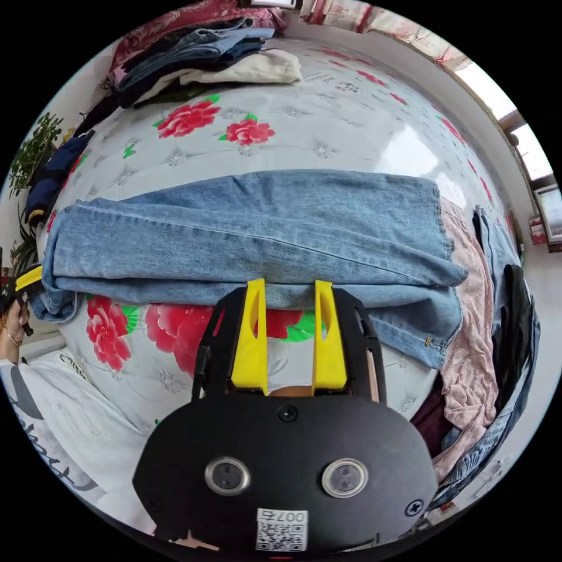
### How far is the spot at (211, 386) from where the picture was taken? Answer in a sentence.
In camera coordinates, the spot at (211, 386) has a depth of 57 mm.

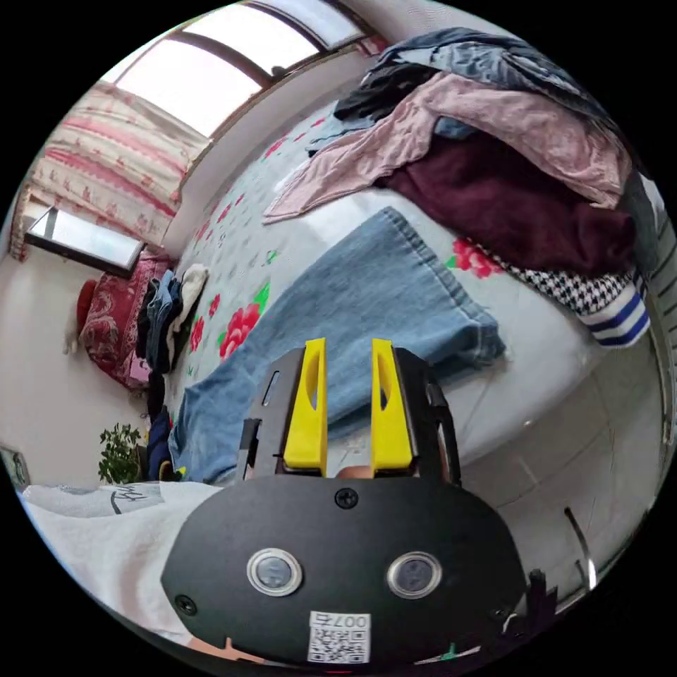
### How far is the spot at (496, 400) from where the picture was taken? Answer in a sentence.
In camera coordinates, the spot at (496, 400) has a depth of 163 mm.

